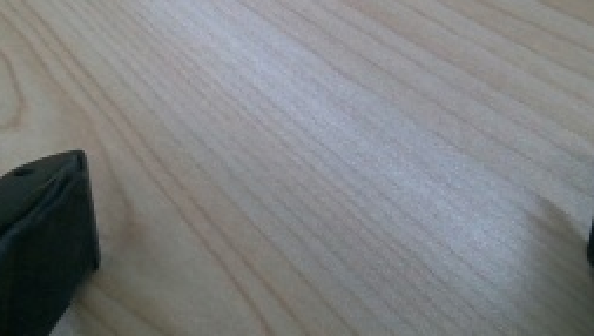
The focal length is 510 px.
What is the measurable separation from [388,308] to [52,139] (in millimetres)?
75

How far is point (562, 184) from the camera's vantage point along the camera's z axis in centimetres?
10.2

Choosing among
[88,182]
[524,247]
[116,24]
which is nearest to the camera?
[88,182]

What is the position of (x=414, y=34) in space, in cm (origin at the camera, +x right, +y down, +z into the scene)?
(2.7, -3.1, 11.6)

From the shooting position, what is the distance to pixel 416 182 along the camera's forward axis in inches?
4.02

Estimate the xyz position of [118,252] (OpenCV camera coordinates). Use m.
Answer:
(-0.033, 0.016, 0.096)

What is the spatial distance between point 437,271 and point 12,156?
0.286 ft

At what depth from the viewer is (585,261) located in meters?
0.096

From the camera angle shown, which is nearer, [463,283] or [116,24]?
[463,283]

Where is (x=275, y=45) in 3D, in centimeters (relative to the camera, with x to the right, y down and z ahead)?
(-0.5, -2.8, 11.5)

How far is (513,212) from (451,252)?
0.015m

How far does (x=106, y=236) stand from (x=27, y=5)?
63mm

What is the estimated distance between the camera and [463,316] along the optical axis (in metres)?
0.092

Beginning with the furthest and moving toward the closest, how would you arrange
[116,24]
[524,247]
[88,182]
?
[116,24] > [524,247] > [88,182]

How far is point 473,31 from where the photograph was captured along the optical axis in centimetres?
11.7

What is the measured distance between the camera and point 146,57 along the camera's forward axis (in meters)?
0.113

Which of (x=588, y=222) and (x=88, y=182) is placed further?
(x=588, y=222)

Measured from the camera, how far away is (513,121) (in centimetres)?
10.8

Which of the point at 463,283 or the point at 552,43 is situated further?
the point at 552,43

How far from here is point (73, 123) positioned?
107 millimetres

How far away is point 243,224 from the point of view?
0.098 metres
